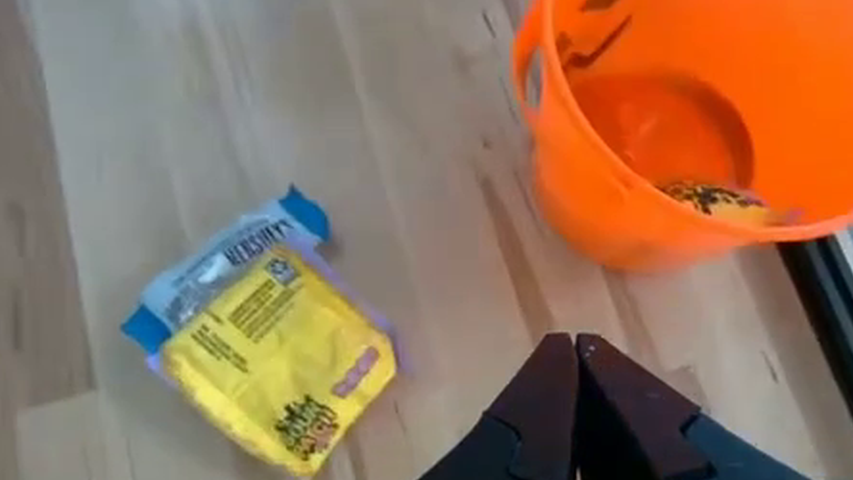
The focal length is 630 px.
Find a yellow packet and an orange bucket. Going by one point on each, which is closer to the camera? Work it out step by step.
Yellow packet: at (269, 361), depth ≈ 24.6 cm
Orange bucket: at (738, 83), depth ≈ 30.9 cm
Comparison: 24.6 < 30.9
Closer to the camera: yellow packet
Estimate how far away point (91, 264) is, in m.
0.265
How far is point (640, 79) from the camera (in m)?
0.333
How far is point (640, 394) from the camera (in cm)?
8.1
